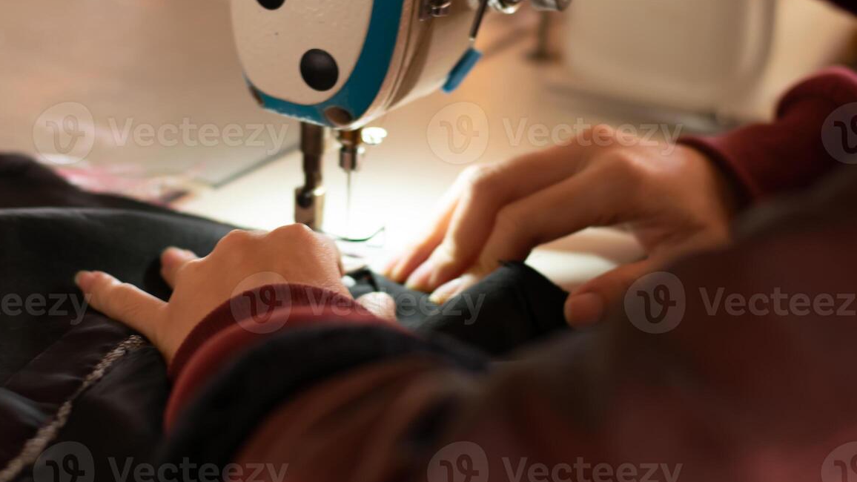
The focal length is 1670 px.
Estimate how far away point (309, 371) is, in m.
0.550
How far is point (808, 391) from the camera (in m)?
0.507
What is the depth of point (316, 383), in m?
0.551
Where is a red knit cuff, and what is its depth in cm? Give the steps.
Pixel: (252, 329)
Endpoints: (170, 371), (348, 296)
Size in the image = √((348 − 170)² + (371 − 296)²) = 193 px
Real size ≈ 7.5 cm
Depth = focal length × real size / size in the image = 1670 × 7.5 / 193 = 64.9 cm
